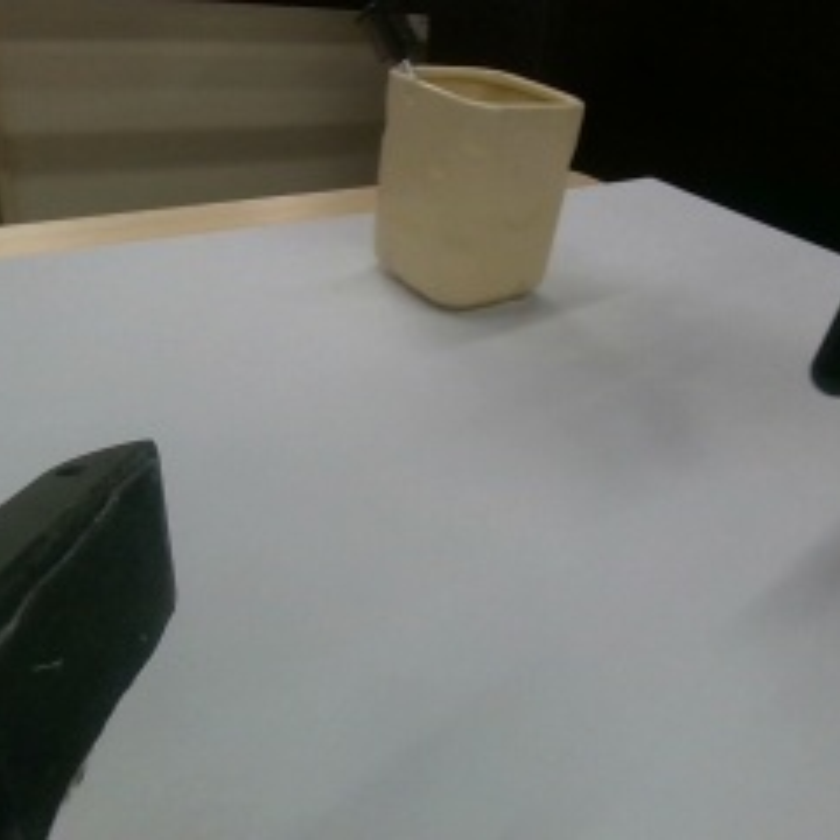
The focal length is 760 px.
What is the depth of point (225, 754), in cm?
18.7
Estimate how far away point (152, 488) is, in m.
0.09
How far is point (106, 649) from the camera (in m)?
0.08
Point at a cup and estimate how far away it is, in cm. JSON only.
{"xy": [484, 127], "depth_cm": 35.2}
